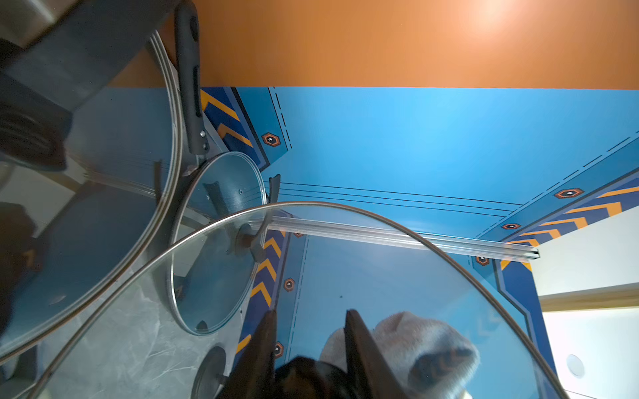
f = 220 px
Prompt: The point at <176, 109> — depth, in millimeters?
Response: 266 millimeters, roughly.

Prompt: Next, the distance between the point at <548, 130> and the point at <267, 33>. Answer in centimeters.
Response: Around 48.9 centimeters, point to point.

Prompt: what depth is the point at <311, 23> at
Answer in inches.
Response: Around 11.8 inches.

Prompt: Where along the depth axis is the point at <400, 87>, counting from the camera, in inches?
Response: 14.0 inches, roughly.

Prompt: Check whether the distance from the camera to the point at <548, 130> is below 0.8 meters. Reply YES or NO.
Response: YES.

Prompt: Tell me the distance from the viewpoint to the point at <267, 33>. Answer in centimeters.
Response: Estimated at 32.1 centimeters.

